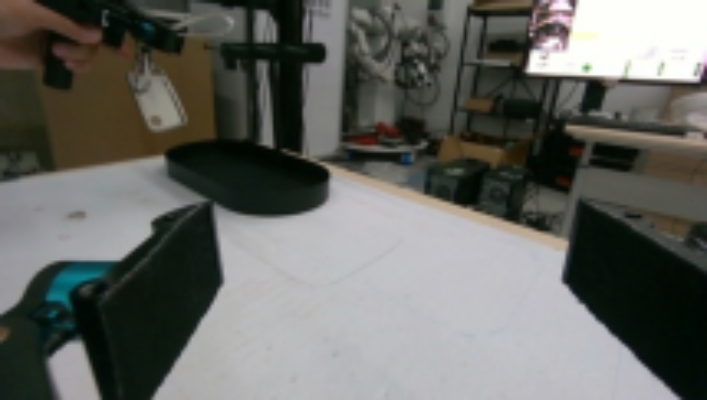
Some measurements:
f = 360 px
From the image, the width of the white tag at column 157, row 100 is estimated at 4.0 centimeters.
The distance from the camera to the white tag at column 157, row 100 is 38.0 centimeters.
